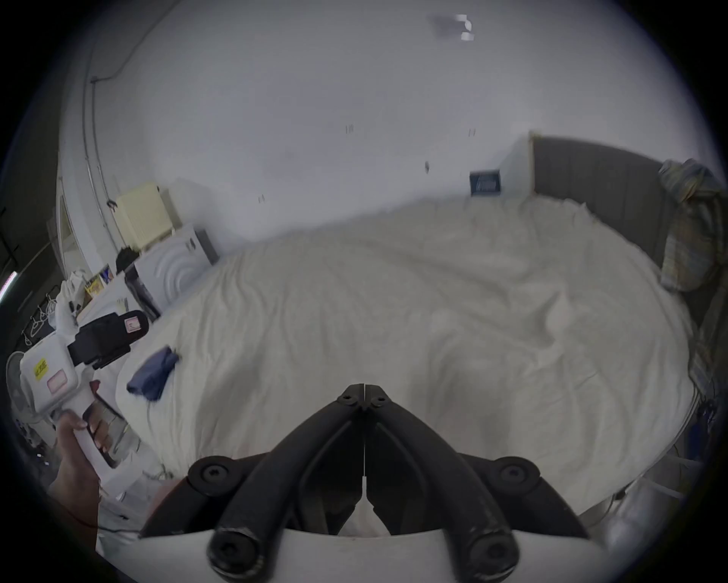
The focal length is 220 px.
(1) How far back is pixel (417, 205) relative to pixel (490, 403), as seen by the camera? A rough figure will do.
Solution: 761 millimetres
(2) Which object lies further away from the lens, pixel (359, 114) or pixel (485, 292)?
Solution: Pixel (359, 114)
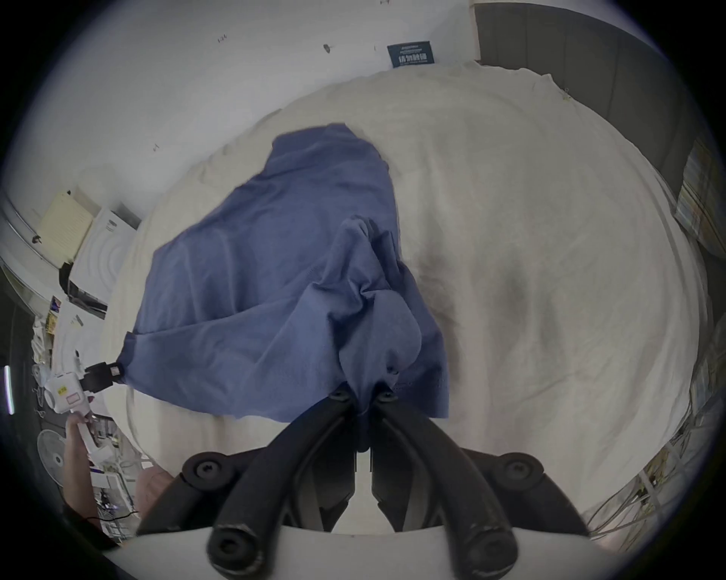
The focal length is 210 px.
(3) Which object lies further away from the lens, pixel (285, 277) or pixel (470, 391)?
Solution: Pixel (285, 277)
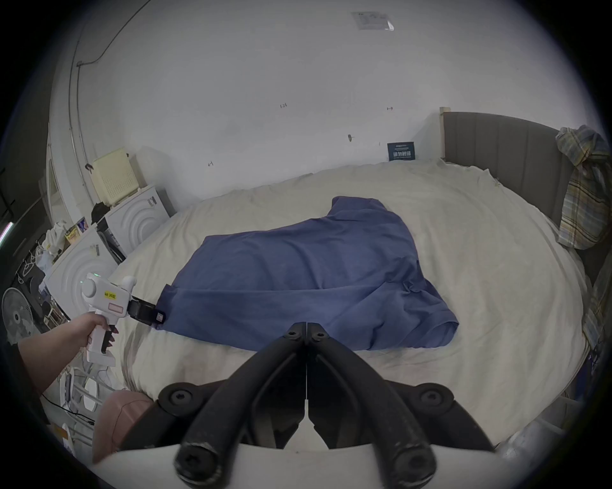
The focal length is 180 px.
(4) Which object lies further away from the lens, pixel (440, 364) or pixel (321, 367)?
Solution: Pixel (440, 364)
